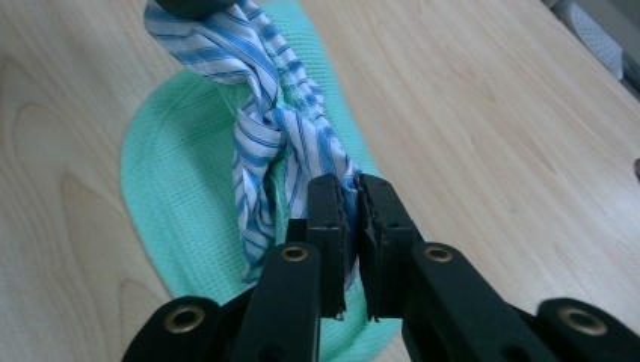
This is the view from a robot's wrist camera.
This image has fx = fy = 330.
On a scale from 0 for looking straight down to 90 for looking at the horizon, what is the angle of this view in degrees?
30

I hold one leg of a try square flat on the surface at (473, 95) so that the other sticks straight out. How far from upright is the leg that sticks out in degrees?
0

